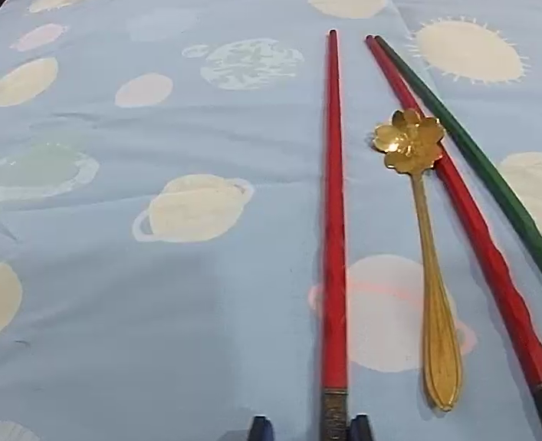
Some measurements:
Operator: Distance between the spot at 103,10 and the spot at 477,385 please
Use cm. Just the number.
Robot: 32
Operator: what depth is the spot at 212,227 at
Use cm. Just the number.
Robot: 17
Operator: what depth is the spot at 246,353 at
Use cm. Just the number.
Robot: 14
